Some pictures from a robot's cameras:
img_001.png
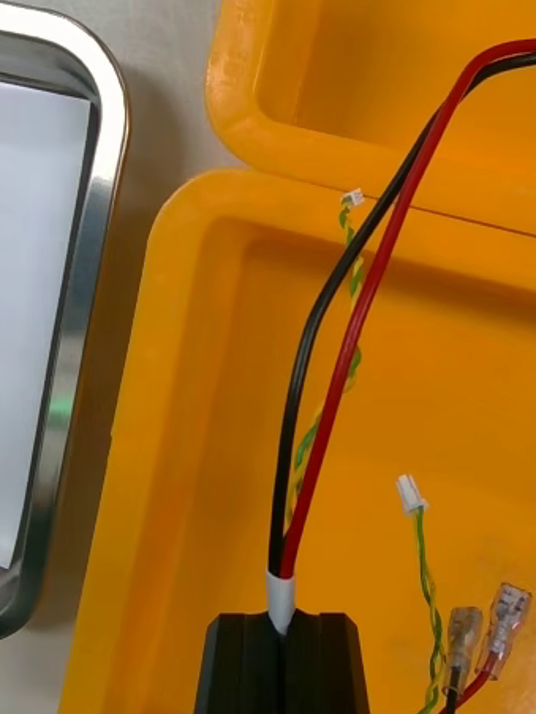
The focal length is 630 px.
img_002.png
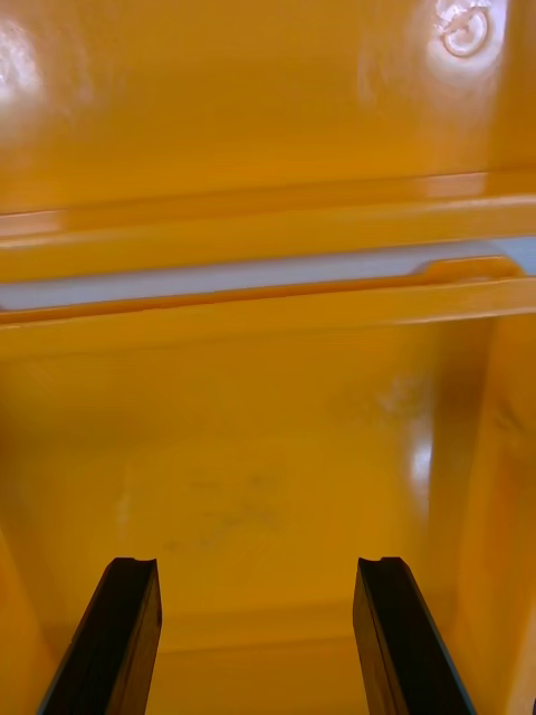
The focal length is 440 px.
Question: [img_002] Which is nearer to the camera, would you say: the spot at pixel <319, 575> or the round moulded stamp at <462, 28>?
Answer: the round moulded stamp at <462, 28>

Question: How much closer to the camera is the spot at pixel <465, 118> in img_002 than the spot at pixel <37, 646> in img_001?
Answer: 10.5 centimeters

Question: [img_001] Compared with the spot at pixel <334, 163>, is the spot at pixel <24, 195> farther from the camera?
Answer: yes

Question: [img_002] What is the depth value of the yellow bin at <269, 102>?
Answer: roughly 19.1 centimeters

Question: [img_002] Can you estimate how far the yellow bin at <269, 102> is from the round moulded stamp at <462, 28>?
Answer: roughly 8.6 centimeters

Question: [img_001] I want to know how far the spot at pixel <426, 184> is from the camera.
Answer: roughly 18.0 centimeters

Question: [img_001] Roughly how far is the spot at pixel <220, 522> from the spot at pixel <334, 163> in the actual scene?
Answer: roughly 16.4 centimeters

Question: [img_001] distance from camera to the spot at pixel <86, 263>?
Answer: roughly 23.4 centimeters

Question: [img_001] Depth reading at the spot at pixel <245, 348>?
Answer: roughly 26.1 centimeters

